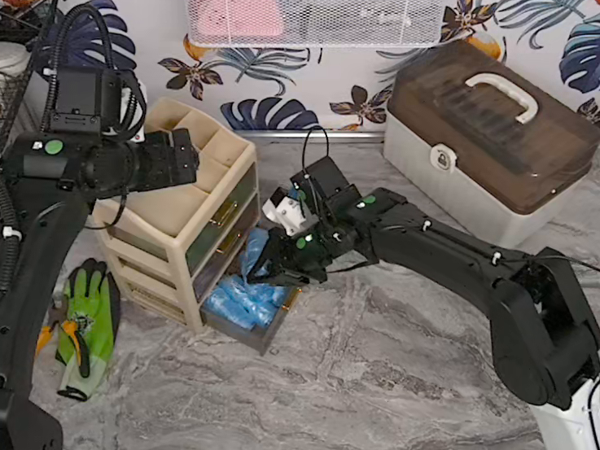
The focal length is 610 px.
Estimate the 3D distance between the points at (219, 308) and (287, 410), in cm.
18.4
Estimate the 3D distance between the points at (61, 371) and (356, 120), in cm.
73.6
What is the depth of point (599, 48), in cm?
111.8
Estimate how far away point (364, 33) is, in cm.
92.0
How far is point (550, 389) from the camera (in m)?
0.559
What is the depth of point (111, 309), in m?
0.975
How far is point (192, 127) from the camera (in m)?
0.893
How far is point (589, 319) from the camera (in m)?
0.588
